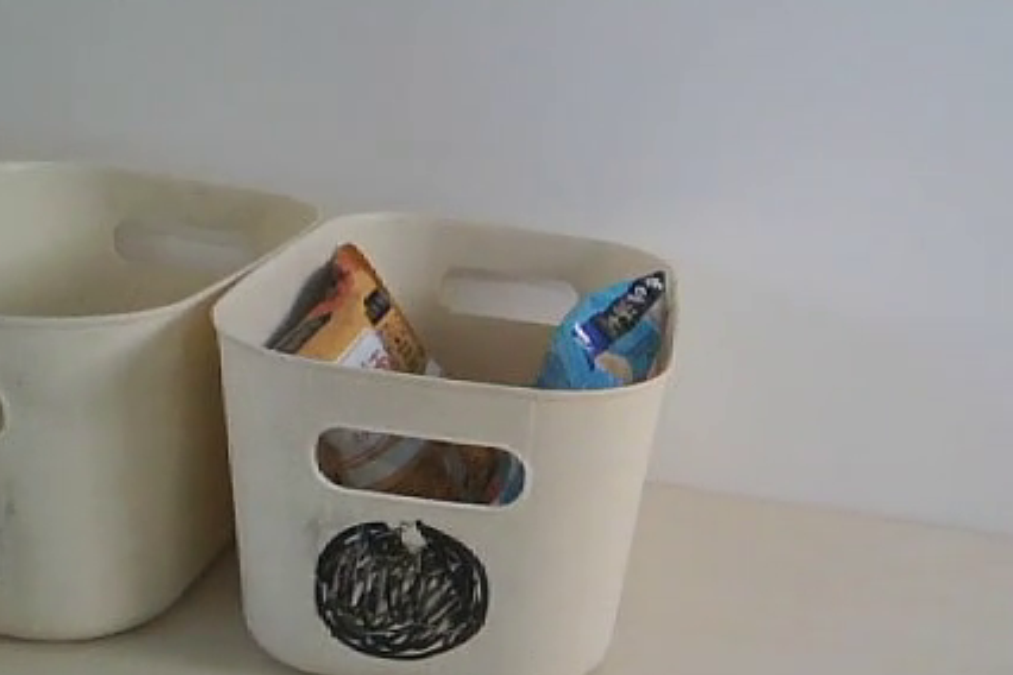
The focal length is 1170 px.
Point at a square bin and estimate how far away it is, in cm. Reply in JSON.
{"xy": [365, 585], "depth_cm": 45.6}
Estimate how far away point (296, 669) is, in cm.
48.7
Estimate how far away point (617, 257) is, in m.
0.631
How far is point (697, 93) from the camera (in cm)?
60.7
